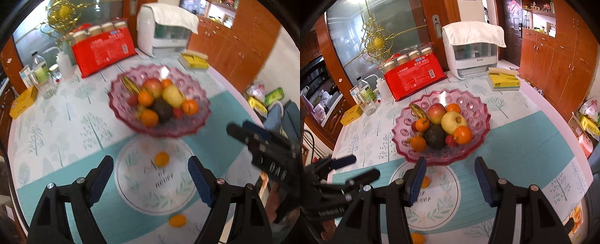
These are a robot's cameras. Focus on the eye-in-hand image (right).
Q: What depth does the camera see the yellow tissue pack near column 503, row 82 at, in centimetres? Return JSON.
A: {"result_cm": 41.3}
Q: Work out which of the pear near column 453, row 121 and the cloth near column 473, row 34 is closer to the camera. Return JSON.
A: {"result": "pear"}
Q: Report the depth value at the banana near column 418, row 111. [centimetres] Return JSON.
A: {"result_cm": 35.0}
